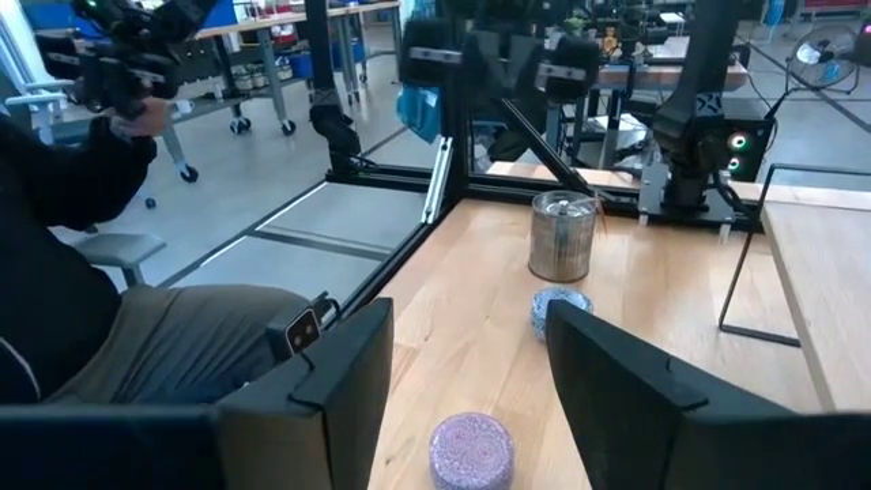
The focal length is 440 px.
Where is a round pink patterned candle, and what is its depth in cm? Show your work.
Position in the image: (470, 443)
Opposite edges: (430, 451), (513, 451)
Size in pixels = 513 - 430 = 83 px
Real size ≈ 5.9 cm
Distance from the camera = focal length · real size / size in pixels = 440 · 5.9 / 83 = 31.3 cm
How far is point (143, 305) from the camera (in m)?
0.739
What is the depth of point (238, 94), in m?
3.791
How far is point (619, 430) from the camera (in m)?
0.073
